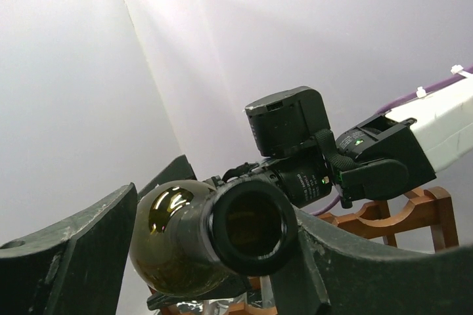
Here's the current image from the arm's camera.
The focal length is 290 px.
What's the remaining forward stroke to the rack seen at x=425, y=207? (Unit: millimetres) 99
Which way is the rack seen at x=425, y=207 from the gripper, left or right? right
